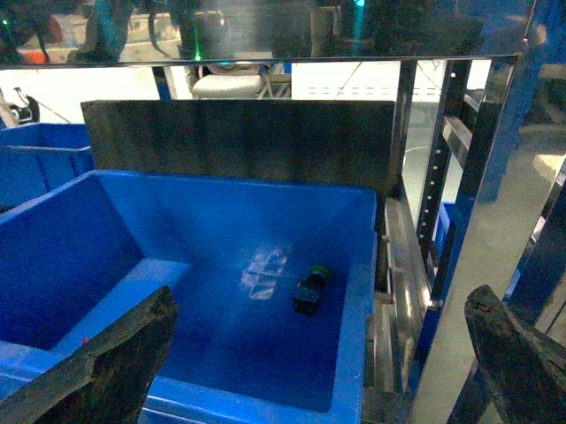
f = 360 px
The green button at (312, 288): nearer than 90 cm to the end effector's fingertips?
Yes
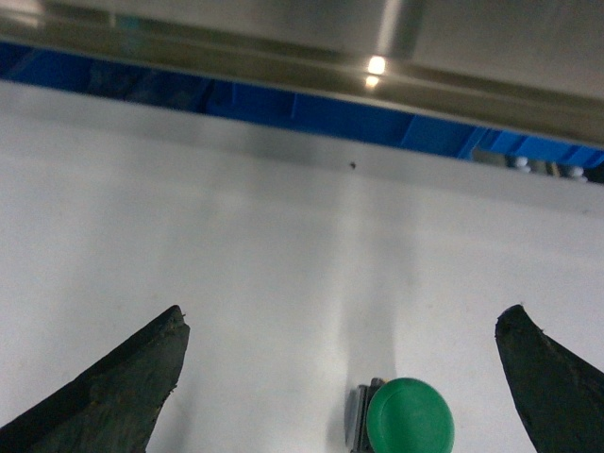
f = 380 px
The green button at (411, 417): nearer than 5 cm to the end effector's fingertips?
No
